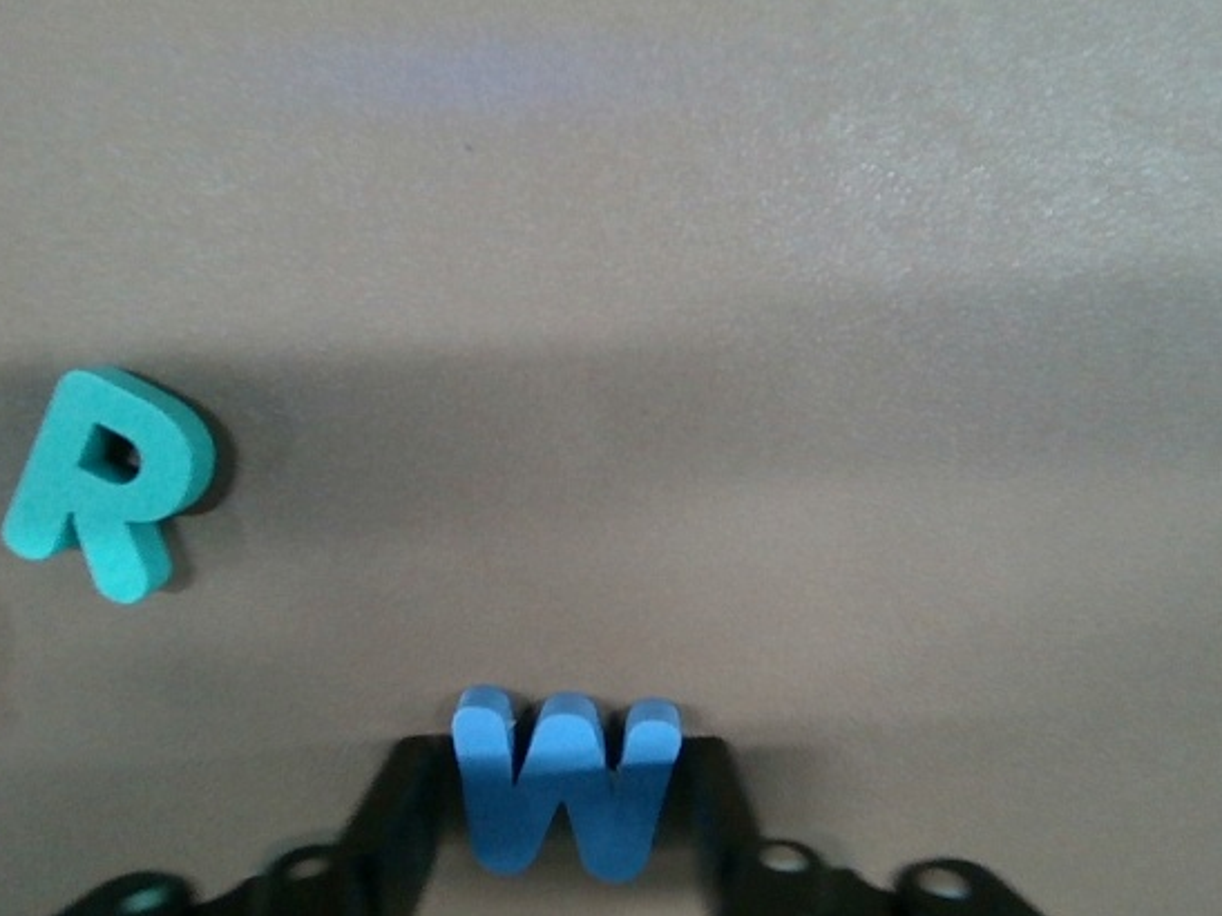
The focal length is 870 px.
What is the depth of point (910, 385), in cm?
14.0
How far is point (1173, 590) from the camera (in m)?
0.145
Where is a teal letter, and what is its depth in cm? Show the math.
Position in the image: (74, 494)
Opposite edges: (83, 550), (154, 386)
Apparent size = sqrt((154 - 83)**2 + (550 - 386)**2) = 179 px
True size ~ 2.9 cm
Distance = focal length * true size / apparent size = 870 * 2.9 / 179 = 14.1 cm
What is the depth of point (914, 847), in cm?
15.5
